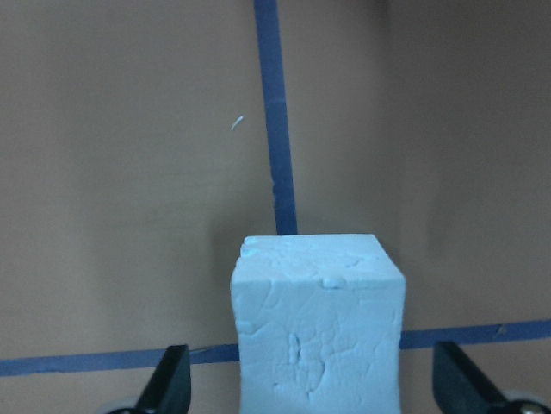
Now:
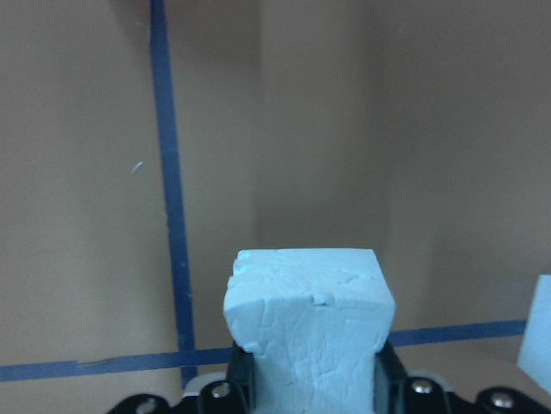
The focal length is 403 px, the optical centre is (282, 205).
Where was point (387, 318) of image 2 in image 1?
moved
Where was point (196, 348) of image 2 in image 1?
hidden
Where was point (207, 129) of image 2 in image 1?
[321, 73]
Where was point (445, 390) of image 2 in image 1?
on the gripper
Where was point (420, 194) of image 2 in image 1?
out of view
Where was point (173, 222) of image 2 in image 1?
[279, 187]
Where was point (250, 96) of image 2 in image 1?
[375, 28]
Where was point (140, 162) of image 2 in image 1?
[241, 117]
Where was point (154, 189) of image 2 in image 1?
[257, 149]
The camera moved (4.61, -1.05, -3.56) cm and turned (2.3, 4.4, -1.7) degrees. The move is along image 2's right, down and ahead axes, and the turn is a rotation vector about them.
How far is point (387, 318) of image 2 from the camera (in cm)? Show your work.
In image 1: it moved, so can't triangulate
Depth ≈ 13.5 cm
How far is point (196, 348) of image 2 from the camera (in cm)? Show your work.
In image 1: hidden, so can't triangulate
Depth ≈ 24.8 cm
